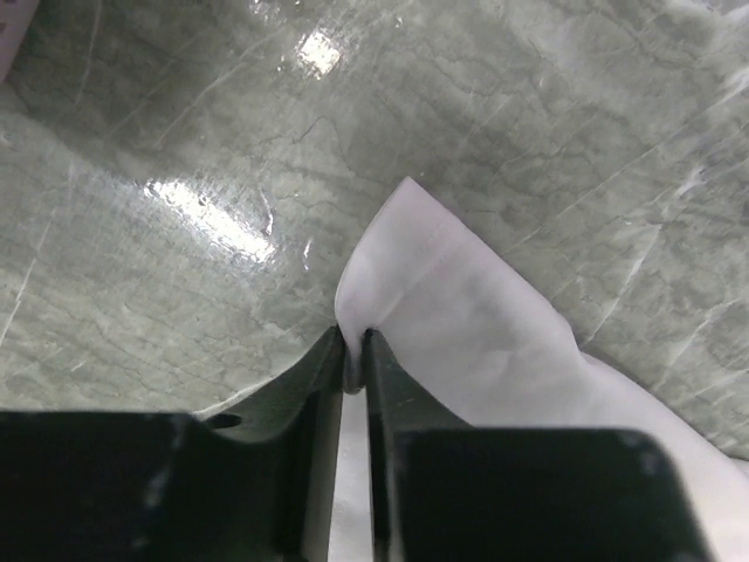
distance left right from fingers to the hemmed white cloth at (464, 322)? Use cm.
3.5 centimetres right

Quick one: depth of the hemmed white cloth at (464, 322)? Use cm.
about 14.8 centimetres

